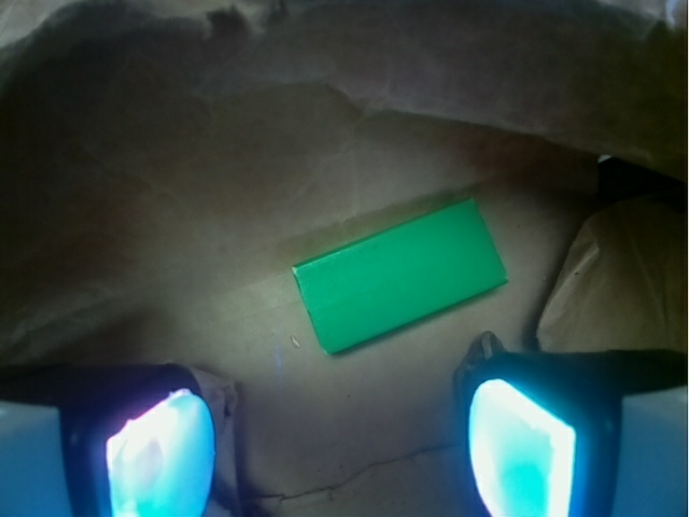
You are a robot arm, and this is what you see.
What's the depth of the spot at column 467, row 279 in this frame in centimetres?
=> Somewhere near 11.8 cm.
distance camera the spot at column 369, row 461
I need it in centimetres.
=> It's about 11.7 cm away.
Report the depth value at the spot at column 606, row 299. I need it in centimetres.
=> 12.0 cm, roughly.
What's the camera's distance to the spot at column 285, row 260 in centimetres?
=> Depth: 12.9 cm.
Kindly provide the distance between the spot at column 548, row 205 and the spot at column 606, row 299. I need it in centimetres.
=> That's roughly 4.0 cm.
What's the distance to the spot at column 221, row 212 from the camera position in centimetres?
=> I'd estimate 12.9 cm.
